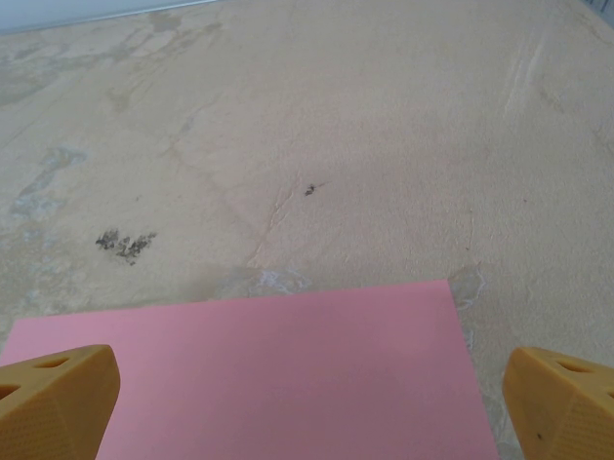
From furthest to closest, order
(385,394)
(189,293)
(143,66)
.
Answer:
(143,66), (189,293), (385,394)

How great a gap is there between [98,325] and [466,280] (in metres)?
0.163

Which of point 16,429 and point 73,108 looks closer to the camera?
point 16,429

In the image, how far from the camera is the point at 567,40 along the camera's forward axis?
0.258 m

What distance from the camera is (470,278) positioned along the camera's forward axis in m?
0.165

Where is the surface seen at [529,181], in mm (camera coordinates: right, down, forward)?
(112, -24, 192)

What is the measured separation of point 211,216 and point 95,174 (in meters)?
0.088

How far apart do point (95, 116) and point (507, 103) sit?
271 mm

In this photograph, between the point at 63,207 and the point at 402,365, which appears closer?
the point at 402,365

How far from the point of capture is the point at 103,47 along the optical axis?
0.325 metres

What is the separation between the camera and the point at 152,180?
0.221m

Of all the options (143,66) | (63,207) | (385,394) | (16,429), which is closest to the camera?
(16,429)

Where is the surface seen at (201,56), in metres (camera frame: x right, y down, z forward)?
(-0.082, -0.136, 0.297)

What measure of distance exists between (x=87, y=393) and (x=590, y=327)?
169 millimetres

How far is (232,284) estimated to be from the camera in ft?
0.577

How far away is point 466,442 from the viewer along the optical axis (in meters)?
0.130

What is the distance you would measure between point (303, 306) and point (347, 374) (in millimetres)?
34

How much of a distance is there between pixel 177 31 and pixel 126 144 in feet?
0.465

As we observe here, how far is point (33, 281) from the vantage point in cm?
18.9

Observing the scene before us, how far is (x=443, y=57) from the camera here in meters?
0.261

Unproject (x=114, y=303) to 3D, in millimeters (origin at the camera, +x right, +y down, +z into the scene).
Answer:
(-89, 34, 177)

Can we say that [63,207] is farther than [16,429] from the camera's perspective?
Yes

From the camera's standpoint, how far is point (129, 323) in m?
0.170
